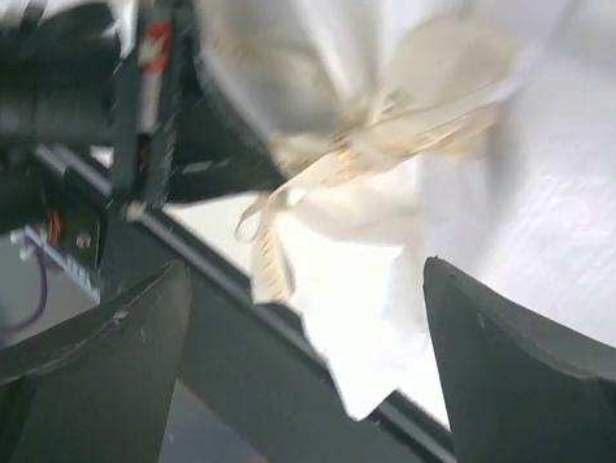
The photo places pixel (374,18) at a depth of 10.0 inches.
Looking through the camera, pixel (352,272) is about 11.0 inches away.
Pixel (215,397) has a depth from the camera of 18.3 inches.
The Euclidean distance from pixel (342,416) to pixel (446,91) measures 10.0 inches.
